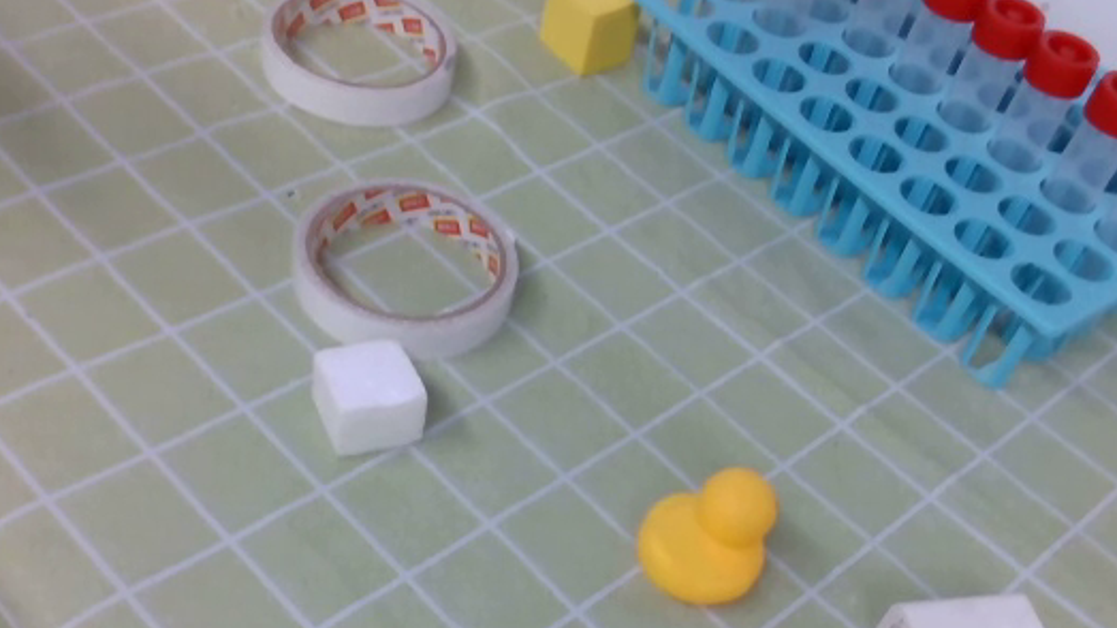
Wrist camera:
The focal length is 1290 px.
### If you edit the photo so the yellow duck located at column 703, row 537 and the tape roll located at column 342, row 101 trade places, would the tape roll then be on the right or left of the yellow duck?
right

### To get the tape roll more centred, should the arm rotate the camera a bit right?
no

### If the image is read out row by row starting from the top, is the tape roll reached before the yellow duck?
yes

